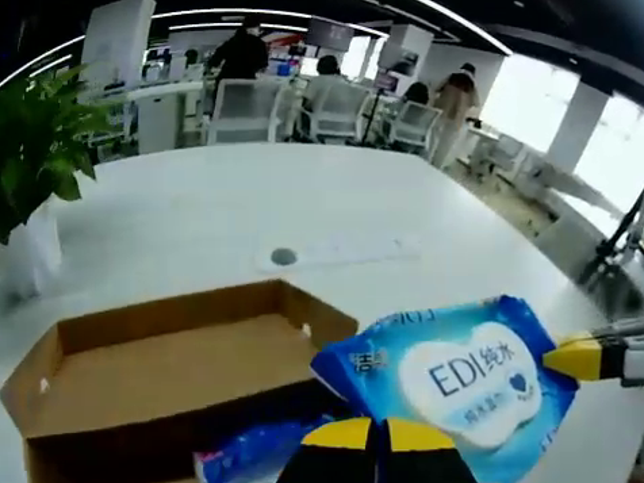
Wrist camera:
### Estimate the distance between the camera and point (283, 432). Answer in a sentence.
Point (283, 432) sits about 17.8 centimetres away.

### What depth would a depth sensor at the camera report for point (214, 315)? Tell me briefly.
30.3 centimetres or so.

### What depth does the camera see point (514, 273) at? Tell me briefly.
Roughly 51.6 centimetres from the viewpoint.

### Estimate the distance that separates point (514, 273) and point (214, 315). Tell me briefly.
58.0 centimetres or so.

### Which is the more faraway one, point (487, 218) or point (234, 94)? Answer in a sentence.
The more distant is point (234, 94).

